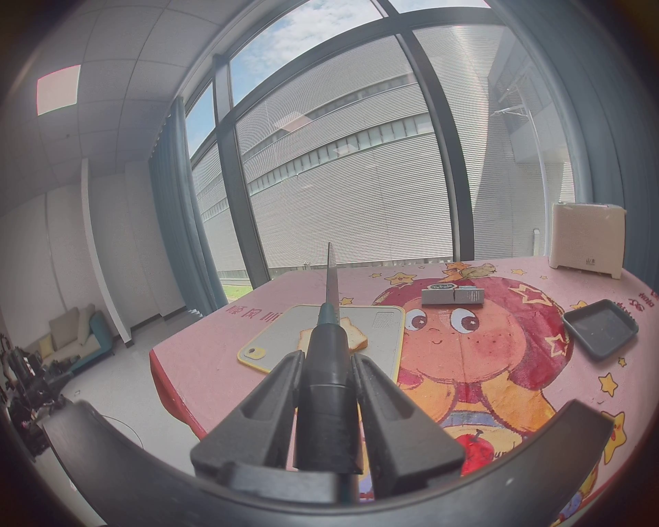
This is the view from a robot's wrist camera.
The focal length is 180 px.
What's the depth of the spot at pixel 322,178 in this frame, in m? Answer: 1.04 m.
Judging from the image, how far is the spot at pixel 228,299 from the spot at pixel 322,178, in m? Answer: 1.73 m.
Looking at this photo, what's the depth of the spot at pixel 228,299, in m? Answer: 1.93 m.
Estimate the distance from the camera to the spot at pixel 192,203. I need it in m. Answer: 1.50 m.
